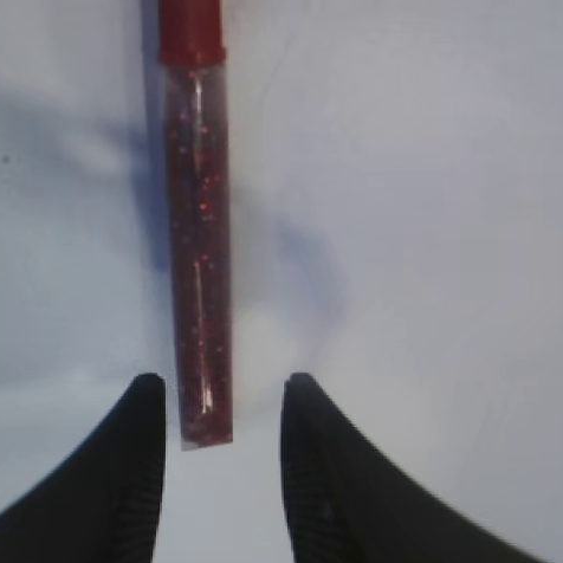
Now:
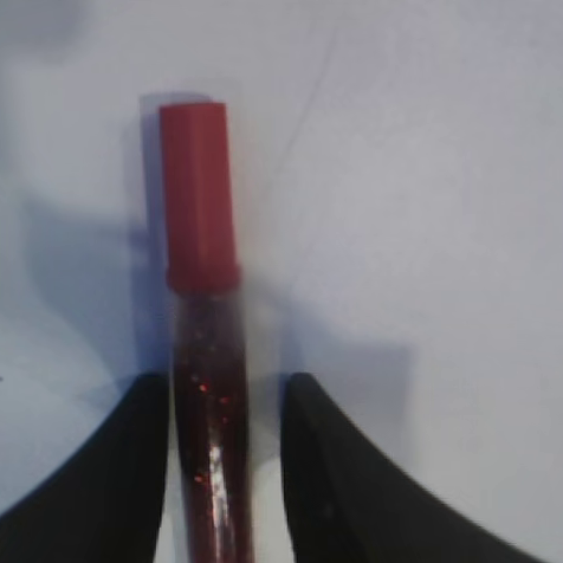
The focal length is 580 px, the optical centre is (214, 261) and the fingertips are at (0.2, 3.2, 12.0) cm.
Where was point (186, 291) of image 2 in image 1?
[177, 67]
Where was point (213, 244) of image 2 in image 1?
[201, 13]
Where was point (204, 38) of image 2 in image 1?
out of view
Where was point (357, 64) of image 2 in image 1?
out of view
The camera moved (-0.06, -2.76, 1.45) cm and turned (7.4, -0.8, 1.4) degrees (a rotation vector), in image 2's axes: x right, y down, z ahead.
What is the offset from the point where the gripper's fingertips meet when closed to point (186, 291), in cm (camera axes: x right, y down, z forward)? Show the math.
In image 1: (177, 67)
Lens distortion: small
Corrected for the turn = (177, 67) rotated by (-7.4, 0.8, -1.4) degrees = (183, 148)
Parallax in y = 148 - 291 = -143 px
Pixels from centre = 148 - 261 = -113 px
Depth = (focal length * move down - pixels from centre * move ahead) / parallax = (580 * (-2.76) - (-113) * 1.45) / (-143) = (-1600.8 - (-163.85)) / (-143) = -1436.95 / (-143) = 10.0 cm
Right of the camera = (x - centre x) * depth / focal length = (186 - 214) * 10.0 / 580 = -0.5 cm
Down from the camera = (y - centre y) * depth / focal length = (291 - 261) * 10.0 / 580 = 0.5 cm
Offset = (right, down, depth) - fingertips = (-0.5, 0.5, 10.0) - (0.2, 3.2, 12.0) = (-0.7, -2.7, -2.0) cm
Would the fingertips close on that exact spot? no
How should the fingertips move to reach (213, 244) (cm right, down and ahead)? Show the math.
In image 1: (201, 13)
Lens distortion: small
Corrected for the turn = (201, 13) rotated by (-7.4, 0.8, -1.4) degrees = (205, 98)
Parallax in y = 98 - 244 = -146 px
Pixels from centre = 98 - 261 = -163 px
Depth = (focal length * move down - pixels from centre * move ahead) / parallax = (580 * (-2.76) - (-163) * 1.45) / (-146) = (-1600.8 - (-236.35)) / (-146) = -1364.45 / (-146) = 9.3 cm
Right of the camera = (x - centre x) * depth / focal length = (213 - 214) * 9.3 / 580 = 0.0 cm
Down from the camera = (y - centre y) * depth / focal length = (244 - 261) * 9.3 / 580 = -0.3 cm
Offset = (right, down, depth) - fingertips = (0.0, -0.3, 9.3) - (0.2, 3.2, 12.0) = (-0.2, -3.5, -2.7) cm
Would the fingertips close on that exact spot? no
